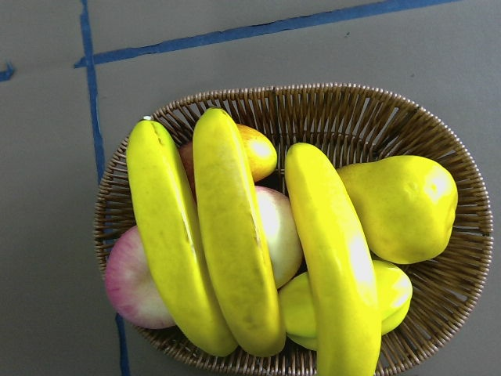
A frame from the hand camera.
### how long is the banana at (164, 207)
Answer in centimetres. Reply in plain English.
The longest measurement of the banana at (164, 207) is around 16.8 centimeters.

### How wide does the hand have to open to take the banana at (164, 207), in centimetres? Reply in plain English.
Side to side, the width of the banana at (164, 207) is about 3.8 centimeters.

### What's the straight distance from the banana at (164, 207) over to the yellow pear-shaped fruit at (402, 195), in centimetres? Reply in plain English.
A string stretched from the banana at (164, 207) to the yellow pear-shaped fruit at (402, 195) would measure 15.6 centimeters.

